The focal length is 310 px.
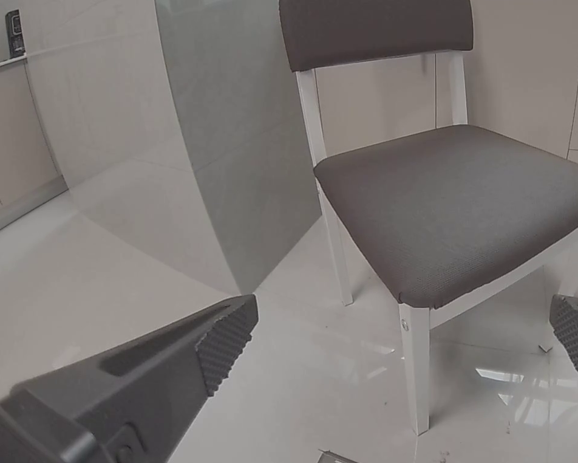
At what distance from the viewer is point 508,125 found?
640 millimetres

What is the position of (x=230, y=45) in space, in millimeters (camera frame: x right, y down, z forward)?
(-158, -409, 659)

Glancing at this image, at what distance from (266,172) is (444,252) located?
2.166 ft

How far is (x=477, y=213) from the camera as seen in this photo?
0.327 metres

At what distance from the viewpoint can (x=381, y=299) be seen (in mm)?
826

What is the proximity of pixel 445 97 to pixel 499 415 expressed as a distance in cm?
75.8

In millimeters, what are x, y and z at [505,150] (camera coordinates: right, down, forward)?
(355, -122, 427)

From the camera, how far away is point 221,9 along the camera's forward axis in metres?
0.603

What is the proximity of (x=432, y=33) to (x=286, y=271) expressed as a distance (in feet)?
2.525

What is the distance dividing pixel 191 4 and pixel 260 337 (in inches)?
30.28

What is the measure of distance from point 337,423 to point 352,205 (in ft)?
1.531

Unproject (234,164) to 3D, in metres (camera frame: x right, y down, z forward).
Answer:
(-0.138, -0.157, 0.787)

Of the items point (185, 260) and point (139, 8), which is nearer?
point (139, 8)

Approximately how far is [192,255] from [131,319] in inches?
10.94

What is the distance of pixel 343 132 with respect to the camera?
941mm

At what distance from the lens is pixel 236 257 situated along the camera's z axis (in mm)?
868

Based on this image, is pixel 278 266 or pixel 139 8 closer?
pixel 139 8

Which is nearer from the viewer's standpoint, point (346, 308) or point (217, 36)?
point (217, 36)

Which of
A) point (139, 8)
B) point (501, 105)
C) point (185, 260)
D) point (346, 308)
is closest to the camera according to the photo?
point (139, 8)

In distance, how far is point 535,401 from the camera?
1.604 ft

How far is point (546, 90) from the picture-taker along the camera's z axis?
0.528 meters

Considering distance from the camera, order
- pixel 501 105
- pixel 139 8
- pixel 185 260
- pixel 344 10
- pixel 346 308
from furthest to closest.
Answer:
pixel 185 260 > pixel 346 308 > pixel 501 105 > pixel 139 8 > pixel 344 10

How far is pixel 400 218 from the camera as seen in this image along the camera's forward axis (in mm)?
360
